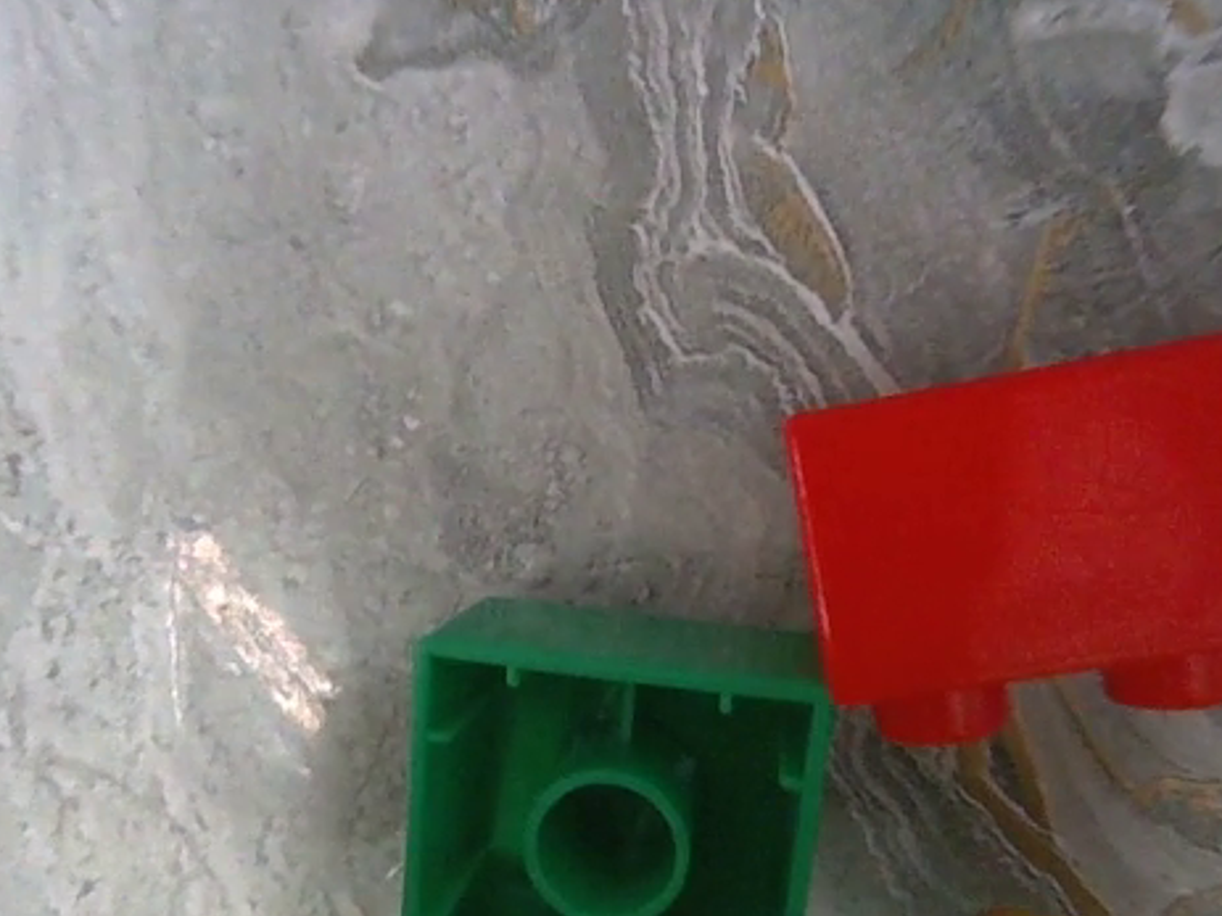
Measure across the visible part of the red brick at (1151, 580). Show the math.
Physical span ≈ 2.3 cm
Edges: (1115, 355), (1173, 709)
Apparent span = sqrt((1173 - 1115)^2 + (709 - 355)^2) = 359 px
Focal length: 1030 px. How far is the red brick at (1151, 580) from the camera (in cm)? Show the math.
Distance from the camera = focal length * physical span / apparent span = 1030 * 2.3 / 359 = 6.6 cm
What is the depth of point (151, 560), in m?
0.11
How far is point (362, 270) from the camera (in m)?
0.10
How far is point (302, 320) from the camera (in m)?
0.10
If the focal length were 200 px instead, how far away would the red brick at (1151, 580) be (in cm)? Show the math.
Distance from the camera = focal length * physical span / apparent span = 200 * 2.3 / 359 = 1.3 cm
